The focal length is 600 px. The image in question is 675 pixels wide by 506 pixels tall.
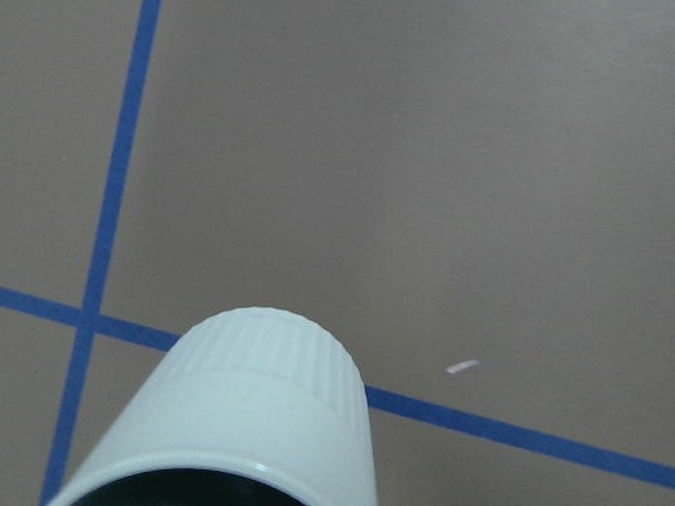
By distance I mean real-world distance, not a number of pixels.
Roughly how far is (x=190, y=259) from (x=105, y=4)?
0.139m

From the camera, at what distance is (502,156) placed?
29.3cm

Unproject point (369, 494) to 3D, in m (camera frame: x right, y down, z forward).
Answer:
(0.007, 0.052, 0.131)

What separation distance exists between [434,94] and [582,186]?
83 mm

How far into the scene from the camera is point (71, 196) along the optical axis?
310 millimetres

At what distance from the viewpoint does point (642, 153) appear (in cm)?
28.7

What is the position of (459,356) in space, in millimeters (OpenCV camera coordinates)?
(59, 50, 298)

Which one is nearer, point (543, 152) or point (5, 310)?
point (543, 152)

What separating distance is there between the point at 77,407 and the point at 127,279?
0.238ft

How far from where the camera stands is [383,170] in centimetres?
29.7

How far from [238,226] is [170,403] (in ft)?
0.587

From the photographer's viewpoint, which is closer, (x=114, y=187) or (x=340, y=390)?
(x=340, y=390)

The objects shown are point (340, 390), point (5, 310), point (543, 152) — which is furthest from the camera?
point (5, 310)

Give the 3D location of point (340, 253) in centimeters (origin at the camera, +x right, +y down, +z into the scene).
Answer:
(0.2, 0.0, 30.1)

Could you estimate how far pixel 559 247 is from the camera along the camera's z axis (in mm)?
292

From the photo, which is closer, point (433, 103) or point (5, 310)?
point (433, 103)

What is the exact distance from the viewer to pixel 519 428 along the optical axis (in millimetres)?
297

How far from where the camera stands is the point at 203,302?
12.08 inches

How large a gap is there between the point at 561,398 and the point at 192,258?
193 millimetres

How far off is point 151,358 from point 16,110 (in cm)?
14.8

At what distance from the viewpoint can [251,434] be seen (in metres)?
0.120

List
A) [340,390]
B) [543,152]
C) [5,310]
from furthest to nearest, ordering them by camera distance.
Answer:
[5,310] > [543,152] > [340,390]

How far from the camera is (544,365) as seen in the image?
295mm
